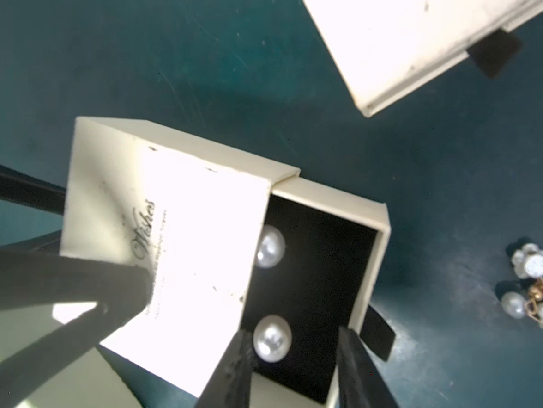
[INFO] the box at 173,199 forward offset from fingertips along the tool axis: 3 centimeters
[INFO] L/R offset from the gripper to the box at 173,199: Left 4 centimeters
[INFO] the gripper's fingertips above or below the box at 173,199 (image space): Below
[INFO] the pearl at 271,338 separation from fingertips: 1 centimeter
